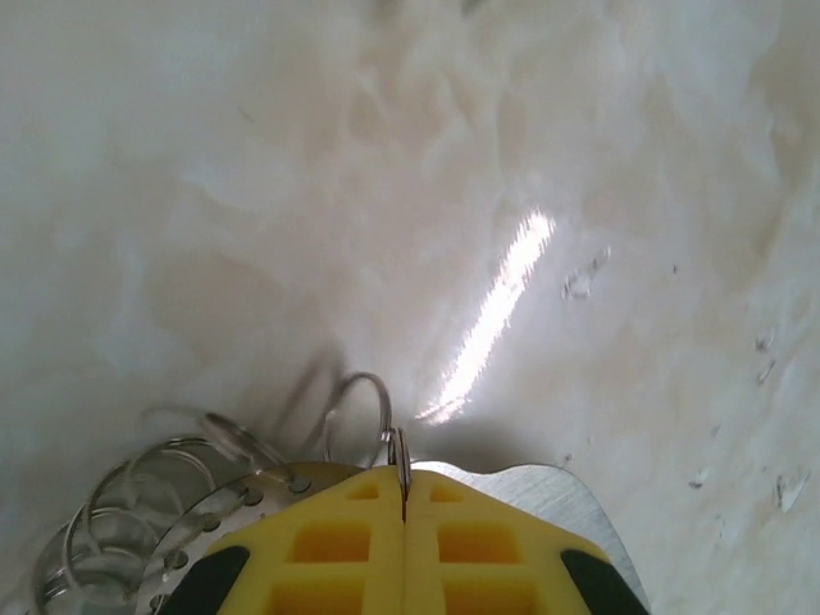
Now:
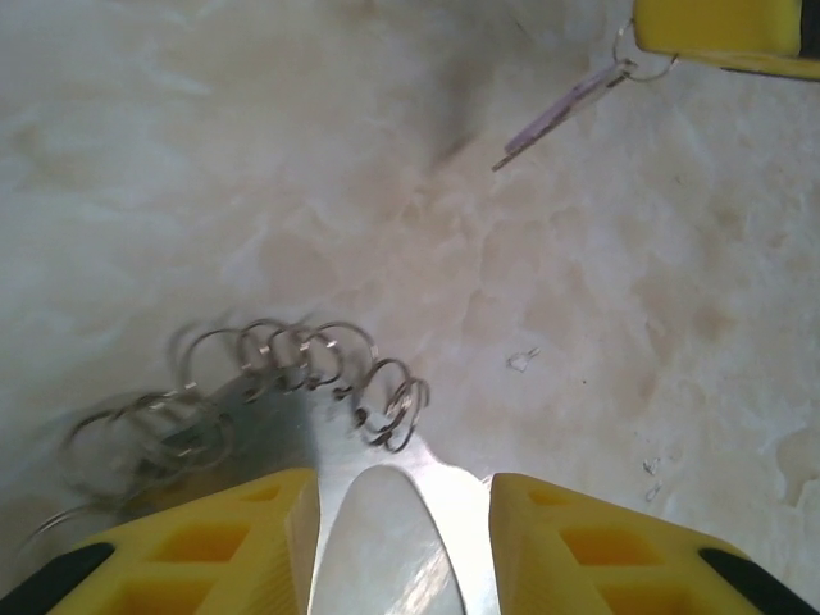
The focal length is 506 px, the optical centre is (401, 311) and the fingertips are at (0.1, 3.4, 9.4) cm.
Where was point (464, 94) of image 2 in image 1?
out of view
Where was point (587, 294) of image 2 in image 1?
[677, 127]
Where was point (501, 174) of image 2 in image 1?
out of view
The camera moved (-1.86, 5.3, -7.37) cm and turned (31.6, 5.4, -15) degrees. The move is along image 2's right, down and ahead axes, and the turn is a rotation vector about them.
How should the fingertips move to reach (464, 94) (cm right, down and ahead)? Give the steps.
Same point in image 1: out of view, so can't triangulate
Depth by eye ~ 21.3 cm
Right of the camera = (x - centre x) * depth / focal length = (464 - 401) * 21.3 / 506 = 2.7 cm
Down from the camera = (y - centre y) * depth / focal length = (94 - 311) * 21.3 / 506 = -9.1 cm
From the fingertips = (right, down, depth) - fingertips = (2.7, -9.1, 21.3) - (0.1, 3.4, 9.4) = (2.6, -12.5, 11.9) cm
Would the fingertips close on that exact spot? no
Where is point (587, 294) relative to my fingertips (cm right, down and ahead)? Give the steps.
Same point in image 1: (677, 127)
Lens distortion: small
Corrected for the turn = (677, 127) rotated by (-31.6, -5.4, 15) degrees = (616, 482)
Shift in y = 482 - 294 = 188 px
Pixels from centre = 482 - 311 = 171 px
Depth = (focal length * move down - pixels from centre * move ahead) / shift = (506 * 5.3 - 171 * (-7.37)) / 188 = (2681.8 - (-1260.27)) / 188 = 3942.07 / 188 = 21.0 cm
Right of the camera = (x - centre x) * depth / focal length = (587 - 401) * 21.0 / 506 = 7.7 cm
Down from the camera = (y - centre y) * depth / focal length = (294 - 311) * 21.0 / 506 = -0.7 cm
From the fingertips = (right, down, depth) - fingertips = (7.7, -0.7, 21.0) - (0.1, 3.4, 9.4) = (7.6, -4.1, 11.6) cm
Would the fingertips close on that exact spot? no
